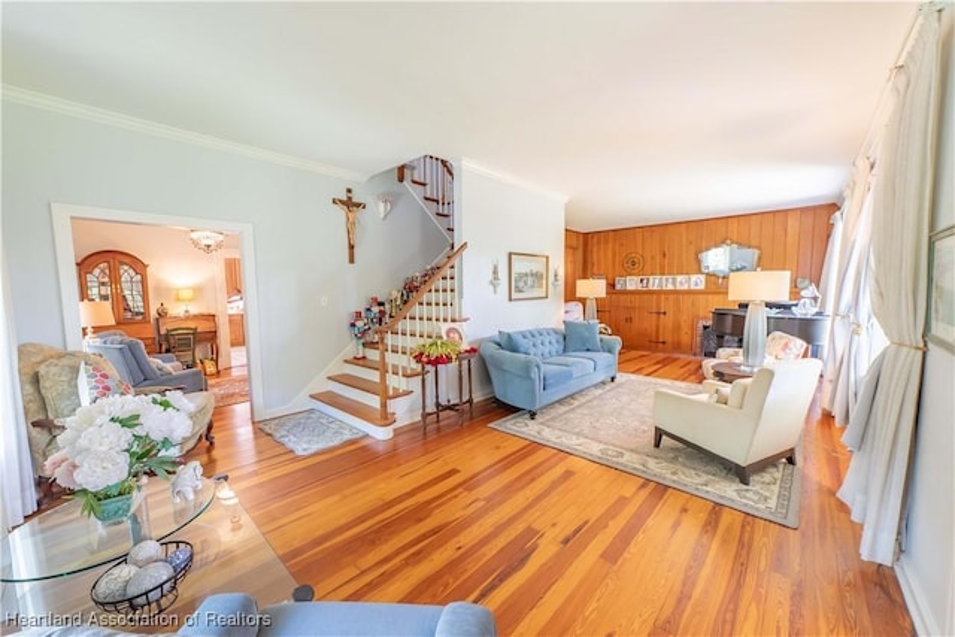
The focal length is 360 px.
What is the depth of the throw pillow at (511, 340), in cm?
437.5
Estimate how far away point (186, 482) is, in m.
1.626
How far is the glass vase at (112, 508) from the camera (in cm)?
134.0
